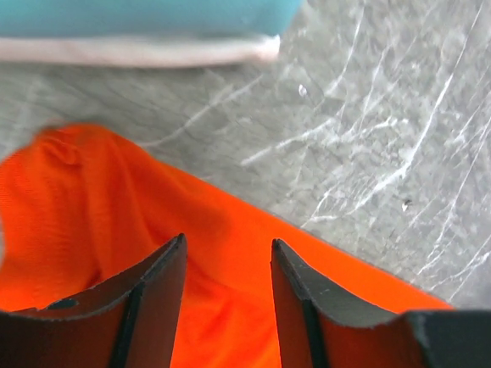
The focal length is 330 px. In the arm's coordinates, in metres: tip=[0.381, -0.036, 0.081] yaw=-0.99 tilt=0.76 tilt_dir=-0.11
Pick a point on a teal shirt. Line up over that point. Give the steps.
Teal shirt: at (58, 19)
Going straight down, the gripper lands at: (178, 205)
Error right in the picture ≈ -0.055 m
Error up in the picture ≈ 0.084 m
Picture right, in the arm's axes = (cos(yaw), sin(yaw)) = (cos(-0.99), sin(-0.99)) = (0.549, -0.836)
Picture up, in the arm's axes = (-sin(yaw), cos(yaw)) = (0.836, 0.549)
Move = error right × picture right + error up × picture up = -0.055 × (0.549, -0.836) + 0.084 × (0.836, 0.549) = (0.040, 0.092) m
Target = tip + move = (0.381, -0.036) + (0.040, 0.092) = (0.421, 0.056) m
Length of the move = √(0.040² + 0.092²) = 0.100 m
Lined up before moving (within 0.02 m)? 0.100 ≥ 0.02, so no
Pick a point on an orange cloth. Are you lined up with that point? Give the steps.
Orange cloth: at (86, 203)
Going straight down, the gripper lands at: (178, 205)
Error right in the picture ≈ -0.049 m
Error up in the picture ≈ 0.009 m
Picture right, in the arm's axes = (cos(yaw), sin(yaw)) = (cos(-0.99), sin(-0.99)) = (0.549, -0.836)
Picture up, in the arm's axes = (-sin(yaw), cos(yaw)) = (0.836, 0.549)
Move = error right × picture right + error up × picture up = -0.049 × (0.549, -0.836) + 0.009 × (0.836, 0.549) = (-0.019, 0.046) m
Target = tip + move = (0.381, -0.036) + (-0.019, 0.046) = (0.362, 0.010) m
Length of the move = √((-0.019)² + 0.046²) = 0.050 m
Lined up (within 0.02 m)? 0.050 ≥ 0.02, so no
